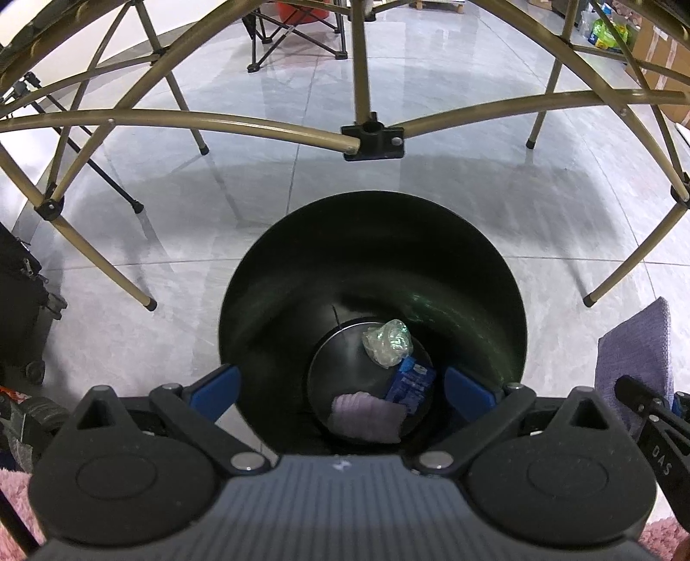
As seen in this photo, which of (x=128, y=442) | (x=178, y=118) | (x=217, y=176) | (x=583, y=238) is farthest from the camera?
(x=217, y=176)

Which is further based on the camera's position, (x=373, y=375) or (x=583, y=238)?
(x=583, y=238)

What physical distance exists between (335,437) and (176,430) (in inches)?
13.49

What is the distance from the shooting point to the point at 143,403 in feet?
0.270

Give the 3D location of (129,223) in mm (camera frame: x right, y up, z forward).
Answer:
(-508, 155, 632)

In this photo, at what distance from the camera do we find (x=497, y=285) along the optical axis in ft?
0.745

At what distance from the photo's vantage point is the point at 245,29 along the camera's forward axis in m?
1.171

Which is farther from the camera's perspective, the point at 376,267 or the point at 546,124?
the point at 546,124

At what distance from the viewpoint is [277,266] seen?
26.8 cm

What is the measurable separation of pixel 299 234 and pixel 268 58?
1.072 meters

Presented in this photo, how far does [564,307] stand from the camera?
18.48 inches

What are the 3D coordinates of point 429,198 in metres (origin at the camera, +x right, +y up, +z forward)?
(0.165, 0.173, 0.585)

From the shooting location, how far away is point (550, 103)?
0.176 m

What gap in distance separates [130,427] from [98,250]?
0.777 m

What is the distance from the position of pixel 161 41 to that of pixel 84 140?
0.951 m

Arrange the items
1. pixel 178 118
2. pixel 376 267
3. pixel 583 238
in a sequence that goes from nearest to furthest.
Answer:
pixel 178 118 < pixel 376 267 < pixel 583 238

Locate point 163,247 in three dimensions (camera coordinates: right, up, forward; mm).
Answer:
(-372, 84, 587)

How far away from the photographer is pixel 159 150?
2.441ft

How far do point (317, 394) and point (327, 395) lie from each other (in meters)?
0.013

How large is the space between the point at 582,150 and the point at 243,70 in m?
1.118

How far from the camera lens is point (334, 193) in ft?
1.988

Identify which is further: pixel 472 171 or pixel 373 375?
pixel 472 171

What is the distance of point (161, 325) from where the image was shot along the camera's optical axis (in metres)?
0.512
